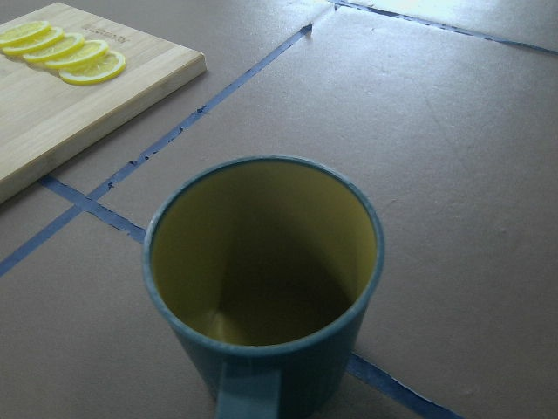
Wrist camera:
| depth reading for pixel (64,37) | 41 centimetres |
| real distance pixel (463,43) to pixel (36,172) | 41 centimetres |
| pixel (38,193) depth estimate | 29 centimetres |
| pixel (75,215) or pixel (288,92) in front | pixel (75,215) |
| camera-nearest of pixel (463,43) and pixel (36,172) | pixel (36,172) |
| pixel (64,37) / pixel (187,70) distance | 14 centimetres |
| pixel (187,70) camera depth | 38 centimetres |
